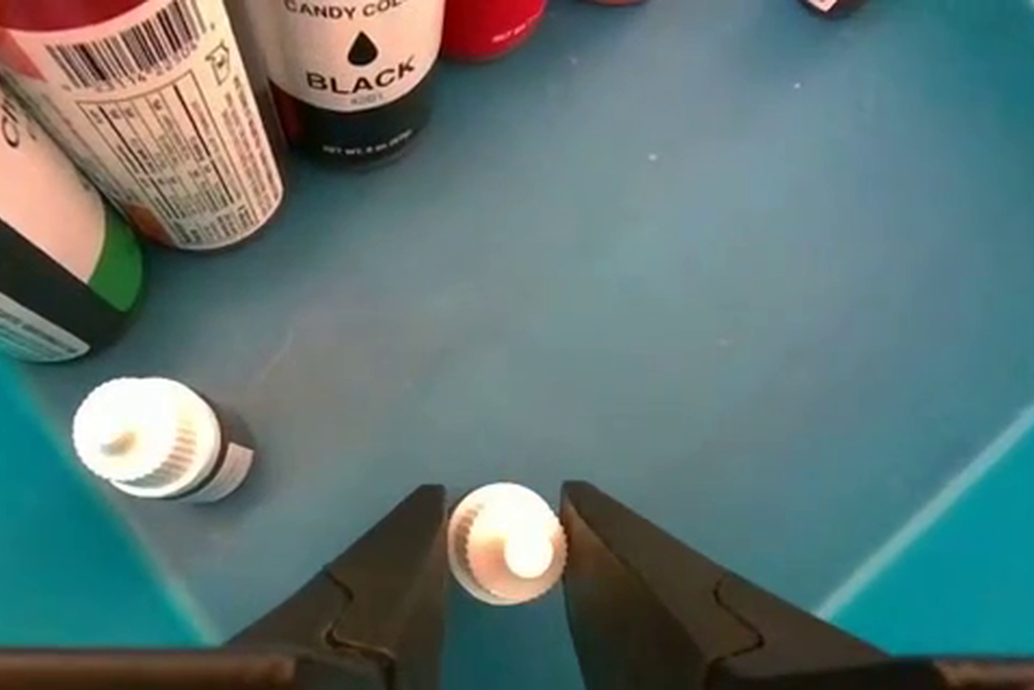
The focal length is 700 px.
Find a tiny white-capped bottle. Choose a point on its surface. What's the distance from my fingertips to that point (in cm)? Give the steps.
Where the fingertips would meet: pixel (508, 518), depth: about 11.0 cm
Tiny white-capped bottle: pixel (507, 543), depth: about 9.2 cm
Forward = object depth - fingertip depth = 9.2 - 11.0 = -1.8 cm
Right of the fingertips: about -0.2 cm
Down from the fingertips: about 0.0 cm
Total distance = sqrt(forward^2 + right^2 + down^2) = sqrt((-1.8)^2 + (-0.2)^2 + 0.0^2) = 1.8 cm
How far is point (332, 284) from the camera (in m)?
0.142
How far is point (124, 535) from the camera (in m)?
0.132
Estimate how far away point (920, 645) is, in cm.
13.8
